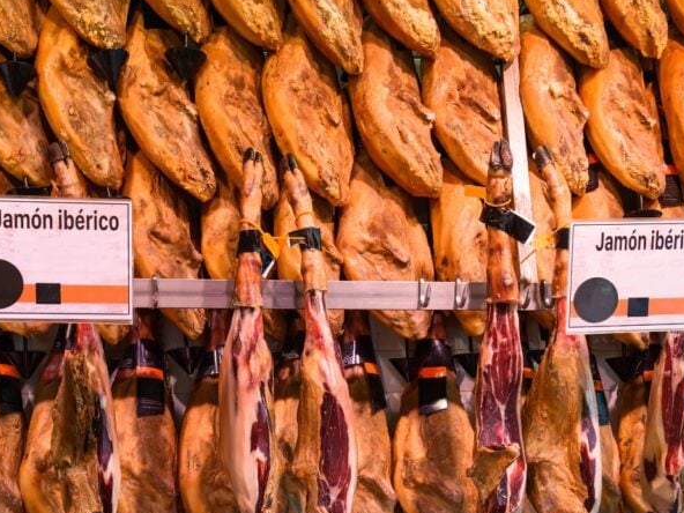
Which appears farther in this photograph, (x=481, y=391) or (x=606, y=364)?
(x=606, y=364)

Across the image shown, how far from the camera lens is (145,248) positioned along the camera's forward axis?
2.69 m

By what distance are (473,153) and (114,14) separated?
1182 mm

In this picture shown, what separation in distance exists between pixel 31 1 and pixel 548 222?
176 centimetres

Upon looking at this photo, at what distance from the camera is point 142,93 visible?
276cm

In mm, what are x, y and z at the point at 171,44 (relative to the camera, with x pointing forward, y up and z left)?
(2887, 662, 532)

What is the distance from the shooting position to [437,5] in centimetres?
305

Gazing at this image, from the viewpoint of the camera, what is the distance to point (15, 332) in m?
2.65

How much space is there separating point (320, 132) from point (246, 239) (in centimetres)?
53

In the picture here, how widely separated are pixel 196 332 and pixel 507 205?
983 mm

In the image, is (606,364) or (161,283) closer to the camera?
(161,283)

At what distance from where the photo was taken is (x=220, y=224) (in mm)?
2827

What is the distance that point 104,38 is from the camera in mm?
2707

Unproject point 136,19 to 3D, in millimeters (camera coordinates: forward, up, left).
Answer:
(2876, 740, 639)

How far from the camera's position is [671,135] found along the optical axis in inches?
130

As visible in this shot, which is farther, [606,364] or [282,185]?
[606,364]

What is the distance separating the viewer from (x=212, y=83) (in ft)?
9.22

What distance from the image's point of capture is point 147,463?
268cm

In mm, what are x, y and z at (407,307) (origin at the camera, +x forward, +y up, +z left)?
(2743, -151, -191)

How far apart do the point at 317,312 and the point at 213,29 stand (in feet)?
3.34

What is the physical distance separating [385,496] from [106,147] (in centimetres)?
133
